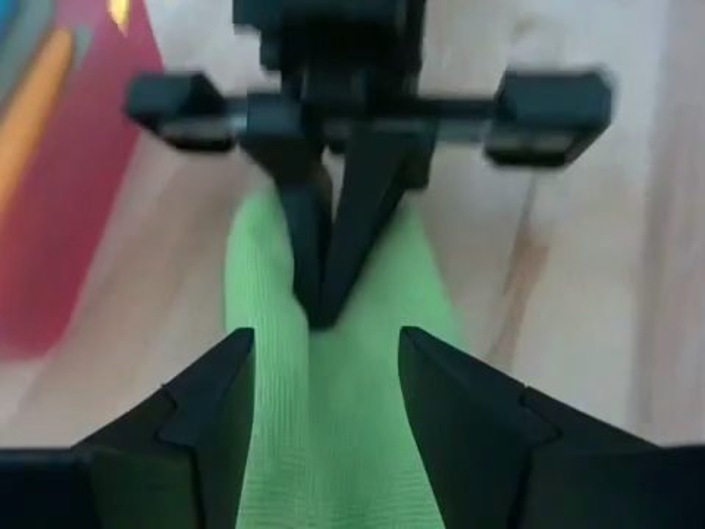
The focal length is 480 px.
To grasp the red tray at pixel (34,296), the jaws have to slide left.
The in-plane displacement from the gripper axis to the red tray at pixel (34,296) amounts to 0.131 meters left and 0.034 meters down.
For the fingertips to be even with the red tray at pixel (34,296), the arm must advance 0.112 meters.
